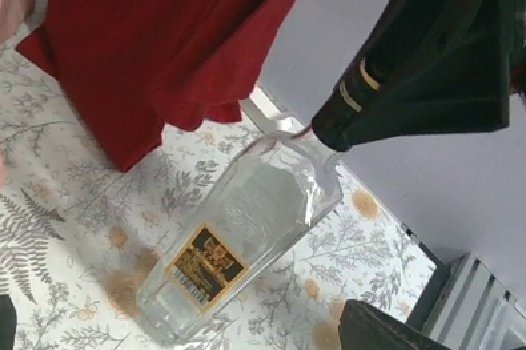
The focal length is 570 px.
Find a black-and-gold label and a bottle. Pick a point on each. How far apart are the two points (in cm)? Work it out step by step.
Black-and-gold label: pixel (207, 269), depth ~ 42.8 cm
Bottle: pixel (277, 192), depth ~ 36.9 cm
Gap across the image ~ 6.8 cm
Depth gap = 42.8 - 36.9 = 5.9 cm
Total distance = sqrt(gap across the image**2 + depth gap**2) = sqrt(6.8**2 + 5.9**2) = 9.0 cm
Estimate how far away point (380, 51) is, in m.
0.299
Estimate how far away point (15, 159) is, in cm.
52.6
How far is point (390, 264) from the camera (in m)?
0.702
